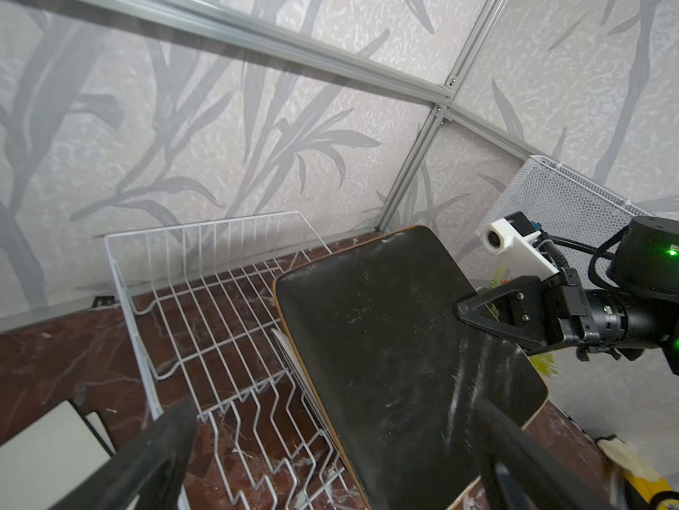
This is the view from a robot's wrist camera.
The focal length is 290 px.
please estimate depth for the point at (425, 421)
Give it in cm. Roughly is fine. about 23 centimeters
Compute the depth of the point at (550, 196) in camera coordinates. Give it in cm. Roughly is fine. about 62 centimeters
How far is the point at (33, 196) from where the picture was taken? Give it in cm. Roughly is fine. about 33 centimeters
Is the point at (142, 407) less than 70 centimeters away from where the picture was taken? yes
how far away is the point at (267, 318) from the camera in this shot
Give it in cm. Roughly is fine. about 53 centimeters
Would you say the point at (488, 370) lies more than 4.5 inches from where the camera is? yes
